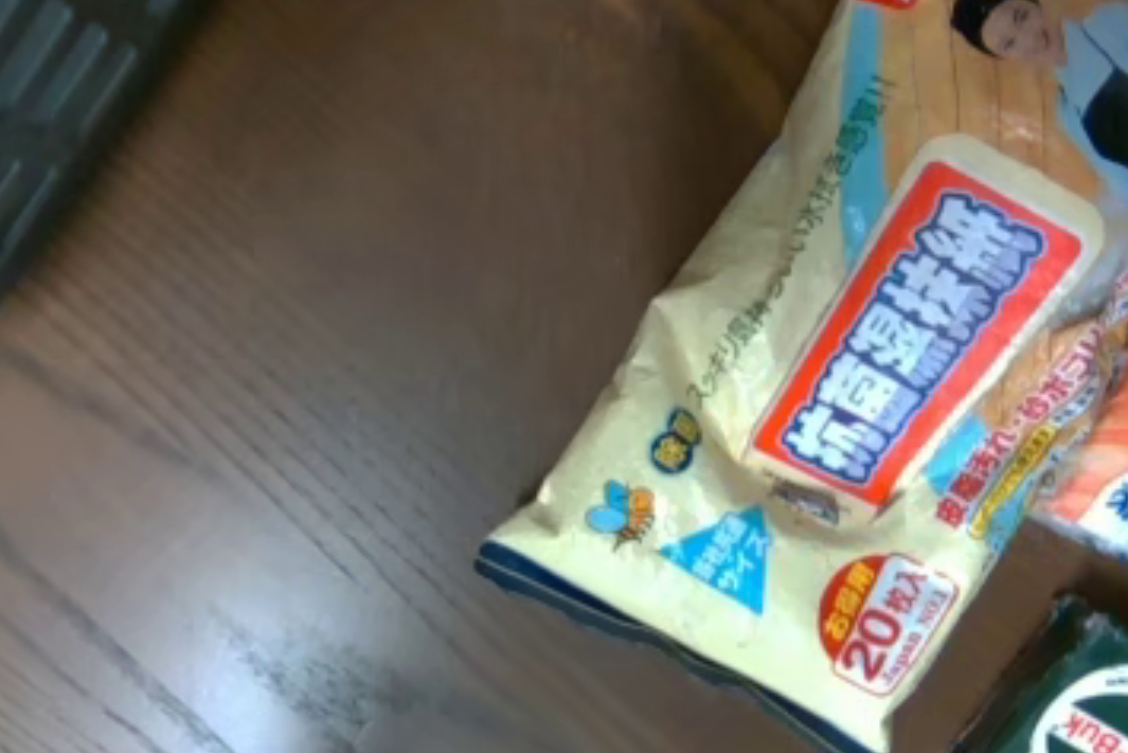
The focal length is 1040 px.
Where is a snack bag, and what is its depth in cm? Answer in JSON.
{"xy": [1024, 144], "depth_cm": 23.9}
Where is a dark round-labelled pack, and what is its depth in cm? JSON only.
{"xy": [1116, 748], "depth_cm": 28.8}
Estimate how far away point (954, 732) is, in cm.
31.7
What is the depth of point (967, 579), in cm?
27.8
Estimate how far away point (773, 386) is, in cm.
27.1
